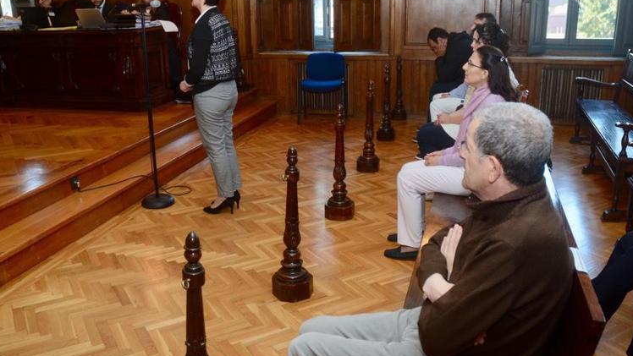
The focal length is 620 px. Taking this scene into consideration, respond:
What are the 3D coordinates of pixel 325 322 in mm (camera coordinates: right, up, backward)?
(30, -485, -2057)

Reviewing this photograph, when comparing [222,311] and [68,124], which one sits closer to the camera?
[222,311]

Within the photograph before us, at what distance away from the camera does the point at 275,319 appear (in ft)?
10.2

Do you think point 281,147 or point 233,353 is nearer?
point 233,353

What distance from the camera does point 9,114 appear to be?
271 inches

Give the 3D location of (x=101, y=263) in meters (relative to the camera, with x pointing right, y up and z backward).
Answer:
(-1.33, -0.53, -3.81)

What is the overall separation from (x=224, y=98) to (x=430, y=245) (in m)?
2.60

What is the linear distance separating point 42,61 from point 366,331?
6.29m

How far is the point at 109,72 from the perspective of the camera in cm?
683

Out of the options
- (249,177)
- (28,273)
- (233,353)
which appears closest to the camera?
(233,353)

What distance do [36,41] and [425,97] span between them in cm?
478

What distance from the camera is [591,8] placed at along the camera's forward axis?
7897 mm

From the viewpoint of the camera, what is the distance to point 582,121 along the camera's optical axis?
7.29 meters

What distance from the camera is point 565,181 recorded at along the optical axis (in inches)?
213

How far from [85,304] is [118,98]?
4.04m

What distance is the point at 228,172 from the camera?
4.49m

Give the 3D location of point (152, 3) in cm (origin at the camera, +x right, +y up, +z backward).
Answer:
(-115, 122, -434)

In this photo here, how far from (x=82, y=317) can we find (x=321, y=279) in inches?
51.1

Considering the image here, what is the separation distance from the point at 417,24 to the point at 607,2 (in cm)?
238

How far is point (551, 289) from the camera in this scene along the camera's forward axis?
153cm

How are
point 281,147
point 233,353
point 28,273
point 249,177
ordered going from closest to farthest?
point 233,353 → point 28,273 → point 249,177 → point 281,147

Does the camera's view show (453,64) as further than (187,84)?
Yes

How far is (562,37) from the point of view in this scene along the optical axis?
8.15 metres
